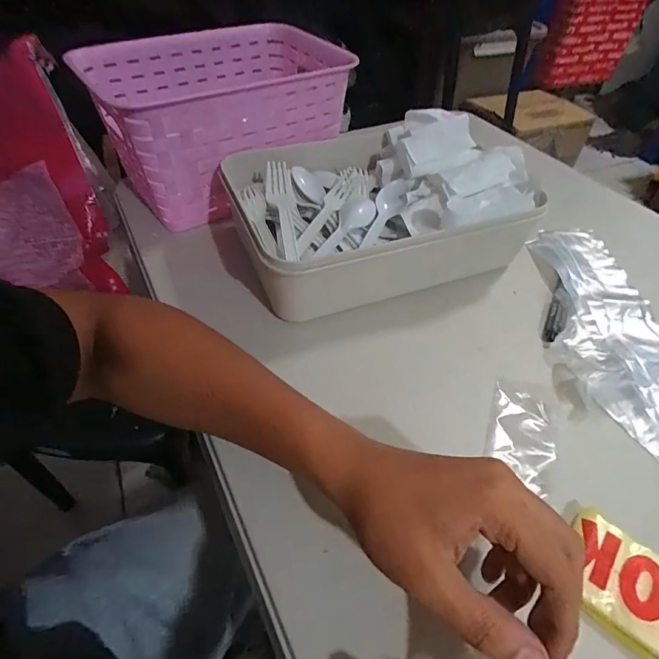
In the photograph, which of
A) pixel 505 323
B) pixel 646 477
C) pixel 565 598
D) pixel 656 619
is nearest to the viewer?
pixel 565 598

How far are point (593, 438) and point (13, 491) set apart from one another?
1.088m

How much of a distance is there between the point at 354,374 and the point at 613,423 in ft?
0.667

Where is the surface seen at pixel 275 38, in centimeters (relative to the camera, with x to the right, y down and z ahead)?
(-6.6, -35.5, 50.7)

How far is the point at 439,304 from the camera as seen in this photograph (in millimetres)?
402

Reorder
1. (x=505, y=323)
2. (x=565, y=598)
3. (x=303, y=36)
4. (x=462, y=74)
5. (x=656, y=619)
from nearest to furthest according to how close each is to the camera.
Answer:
(x=565, y=598)
(x=656, y=619)
(x=505, y=323)
(x=303, y=36)
(x=462, y=74)

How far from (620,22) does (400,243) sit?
2216mm

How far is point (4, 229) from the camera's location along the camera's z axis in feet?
1.776

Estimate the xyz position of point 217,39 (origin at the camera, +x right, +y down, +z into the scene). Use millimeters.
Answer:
(-133, -343, 492)

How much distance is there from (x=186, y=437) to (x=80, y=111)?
533 millimetres

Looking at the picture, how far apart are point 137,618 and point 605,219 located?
2.107 feet

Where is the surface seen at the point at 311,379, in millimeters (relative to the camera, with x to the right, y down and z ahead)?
(-14, 40, 334)

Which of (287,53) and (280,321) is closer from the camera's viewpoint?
(280,321)

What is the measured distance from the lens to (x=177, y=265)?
437 millimetres

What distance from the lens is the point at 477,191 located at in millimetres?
410

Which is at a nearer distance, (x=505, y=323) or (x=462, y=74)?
(x=505, y=323)

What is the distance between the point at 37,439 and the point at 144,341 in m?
0.449

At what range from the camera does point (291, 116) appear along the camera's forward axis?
0.435 m

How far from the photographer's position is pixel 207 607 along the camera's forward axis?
0.392 meters

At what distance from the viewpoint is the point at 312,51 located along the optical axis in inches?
20.13

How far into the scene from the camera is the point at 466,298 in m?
0.408

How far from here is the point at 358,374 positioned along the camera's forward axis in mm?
339

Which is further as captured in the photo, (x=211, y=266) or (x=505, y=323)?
(x=211, y=266)
